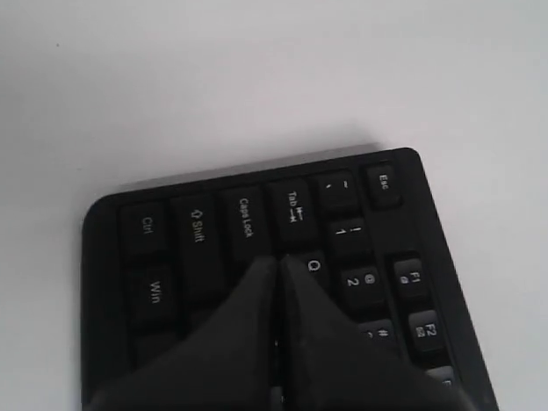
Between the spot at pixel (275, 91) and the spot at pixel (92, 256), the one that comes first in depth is the spot at pixel (92, 256).
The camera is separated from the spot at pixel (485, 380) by 6 inches.
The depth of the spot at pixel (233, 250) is 6 inches.
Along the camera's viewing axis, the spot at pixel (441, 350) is 6 inches out.
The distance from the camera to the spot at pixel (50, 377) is 6 inches.
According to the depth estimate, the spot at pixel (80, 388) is 6 inches from the camera.
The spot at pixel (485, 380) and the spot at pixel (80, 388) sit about 6 inches from each other.
